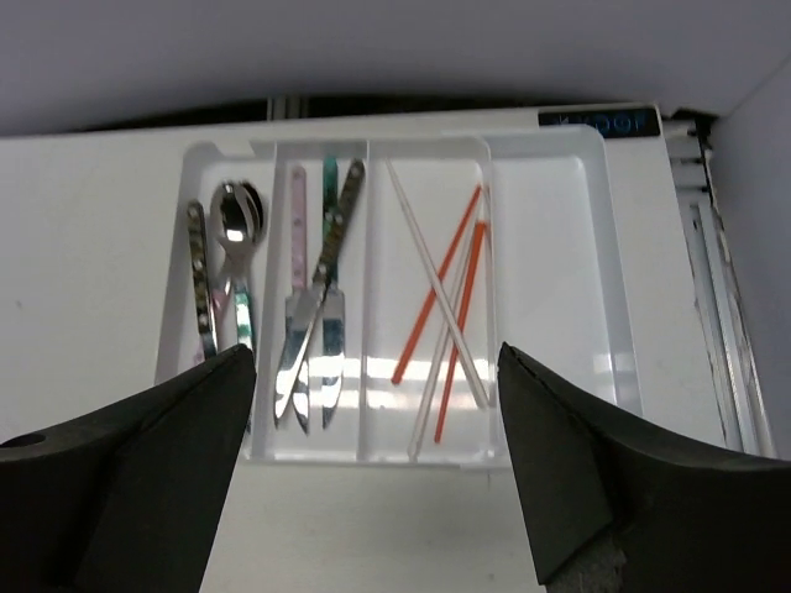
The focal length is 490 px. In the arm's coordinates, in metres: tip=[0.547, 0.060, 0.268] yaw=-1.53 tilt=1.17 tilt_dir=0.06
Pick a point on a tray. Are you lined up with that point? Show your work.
Tray: pixel (548, 295)
Spot straight below the gripper: (403, 411)
Error right in the picture ≈ 0.121 m
Error up in the picture ≈ 0.094 m
Picture right, in the arm's axes = (cos(yaw), sin(yaw)) = (cos(-1.53), sin(-1.53)) = (0.041, -0.999)
Picture up, in the arm's axes = (-sin(yaw), cos(yaw)) = (0.999, 0.041)
Move = error right × picture right + error up × picture up = 0.121 × (0.041, -0.999) + 0.094 × (0.999, 0.041) = (0.099, -0.117) m
Target = tip + move = (0.547, 0.060) + (0.099, -0.117) = (0.646, -0.057) m
Distance to move = √(0.099² + (-0.117)²) = 0.153 m
Lined up (within 0.02 m)? 0.153 ≥ 0.02, so no
